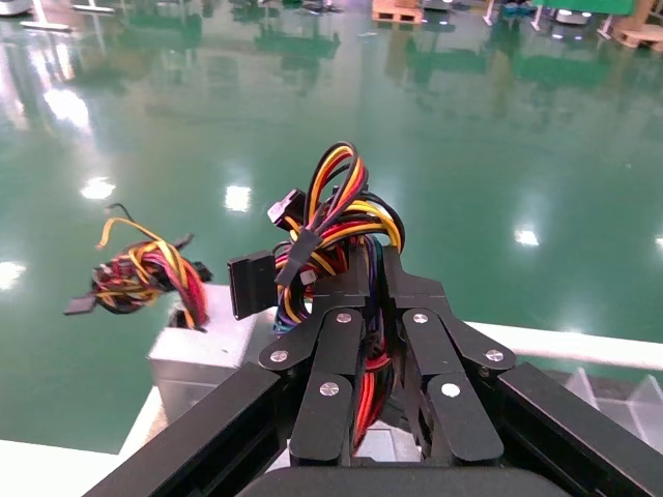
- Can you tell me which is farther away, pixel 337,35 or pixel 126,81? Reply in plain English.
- Of pixel 337,35 and pixel 126,81, the one with the larger depth is pixel 337,35.
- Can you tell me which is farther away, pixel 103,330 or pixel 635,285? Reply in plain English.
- Of pixel 103,330 and pixel 635,285, the one with the larger depth is pixel 635,285.
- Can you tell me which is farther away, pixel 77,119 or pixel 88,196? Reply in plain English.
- Of pixel 77,119 and pixel 88,196, the one with the larger depth is pixel 77,119.
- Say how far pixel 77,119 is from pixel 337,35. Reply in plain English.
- From pixel 77,119 to pixel 337,35 it is 287 cm.
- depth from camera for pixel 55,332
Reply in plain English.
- The photo places pixel 55,332 at a depth of 162 cm.
